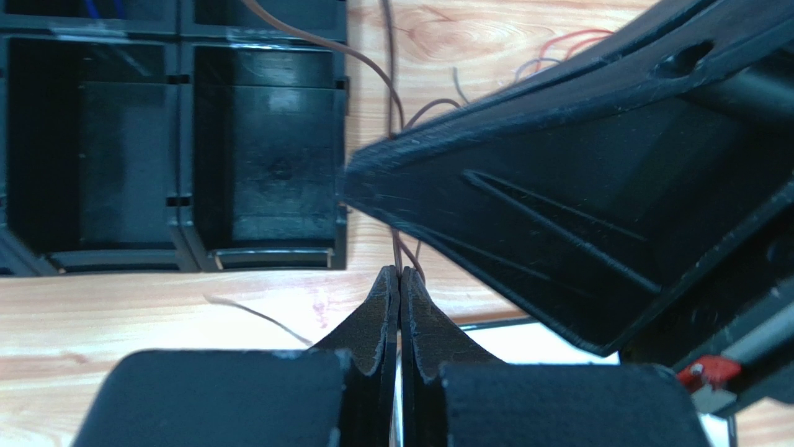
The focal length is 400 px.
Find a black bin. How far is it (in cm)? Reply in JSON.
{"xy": [89, 140], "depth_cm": 35.2}
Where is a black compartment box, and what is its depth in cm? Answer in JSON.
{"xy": [263, 216], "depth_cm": 37.0}
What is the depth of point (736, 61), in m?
0.06
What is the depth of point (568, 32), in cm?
41.4
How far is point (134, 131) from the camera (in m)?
0.36
